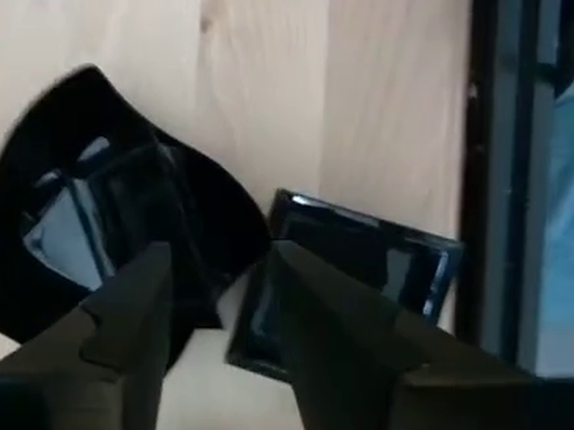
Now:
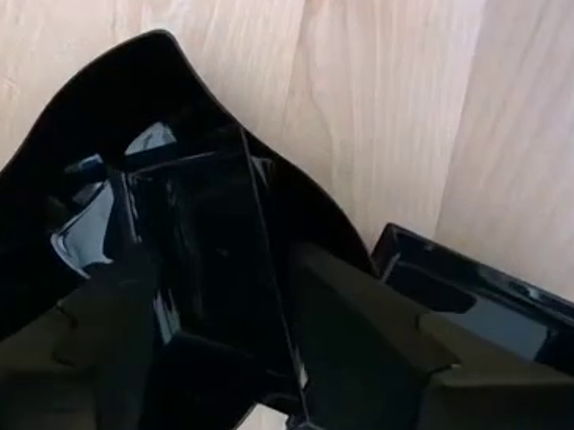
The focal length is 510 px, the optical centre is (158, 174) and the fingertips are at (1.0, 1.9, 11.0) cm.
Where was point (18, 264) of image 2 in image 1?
[0, 263]
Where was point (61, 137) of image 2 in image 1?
[24, 157]
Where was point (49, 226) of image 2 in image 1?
[21, 231]
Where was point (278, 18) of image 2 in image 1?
[181, 48]
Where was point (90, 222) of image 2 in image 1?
[53, 222]
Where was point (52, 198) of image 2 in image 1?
[23, 212]
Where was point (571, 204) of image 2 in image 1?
[414, 159]
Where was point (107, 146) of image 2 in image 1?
[62, 160]
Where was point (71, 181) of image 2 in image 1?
[37, 194]
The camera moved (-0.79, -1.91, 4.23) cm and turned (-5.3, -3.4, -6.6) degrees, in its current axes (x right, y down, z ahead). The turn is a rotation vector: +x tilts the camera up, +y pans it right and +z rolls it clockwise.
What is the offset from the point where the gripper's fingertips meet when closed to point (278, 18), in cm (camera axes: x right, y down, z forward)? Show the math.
Same point in image 1: (181, 48)
Lens distortion: small
With the camera's turn undone = (181, 48) rotated by (5.3, 3.4, 6.6) degrees = (230, 1)
Disparity in x = 230 - 278 = -48 px
Pixels from centre = 230 - 158 = 72 px
Depth = (focal length * move right - pixels from centre * move ahead) / disparity = (510 * (-0.79) - 72 * 4.23) / (-48) = (-402.9 - 304.56) / (-48) = -707.46 / (-48) = 14.7 cm
Right of the camera = (x - centre x) * depth / focal length = (278 - 158) * 14.7 / 510 = 3.5 cm
Down from the camera = (y - centre y) * depth / focal length = (18 - 174) * 14.7 / 510 = -4.5 cm
Offset = (right, down, depth) - fingertips = (3.5, -4.5, 14.7) - (1.0, 1.9, 11.0) = (2.5, -6.4, 3.7) cm
Would the fingertips close on that exact spot? no
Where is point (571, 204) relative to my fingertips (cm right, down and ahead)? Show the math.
Same point in image 1: (414, 159)
Lens distortion: small
With the camera's turn undone = (414, 159) rotated by (5.3, 3.4, 6.6) degrees = (457, 143)
Disparity in x = 457 - 571 = -114 px
Pixels from centre = 457 - 158 = 299 px
Depth = (focal length * move right - pixels from centre * move ahead) / disparity = (510 * (-0.79) - 299 * 4.23) / (-114) = (-402.9 - 1264.77) / (-114) = -1667.67 / (-114) = 14.6 cm
Right of the camera ≈ 12.0 cm
Down from the camera ≈ 0.9 cm
Offset = (right, down, depth) - fingertips = (12.0, 0.9, 14.6) - (1.0, 1.9, 11.0) = (11.0, -1.0, 3.6) cm
Would the fingertips close on that exact spot? no
